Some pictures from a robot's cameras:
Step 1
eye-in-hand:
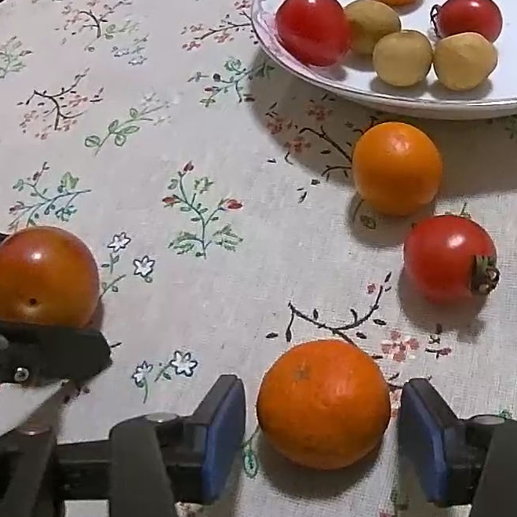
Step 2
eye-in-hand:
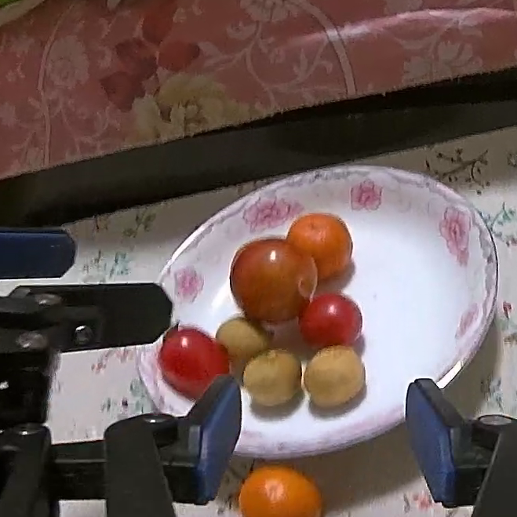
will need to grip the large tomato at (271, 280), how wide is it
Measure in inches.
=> 1.6 inches
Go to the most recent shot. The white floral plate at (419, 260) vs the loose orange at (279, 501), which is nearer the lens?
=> The loose orange
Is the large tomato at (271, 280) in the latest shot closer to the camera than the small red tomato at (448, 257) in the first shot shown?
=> No
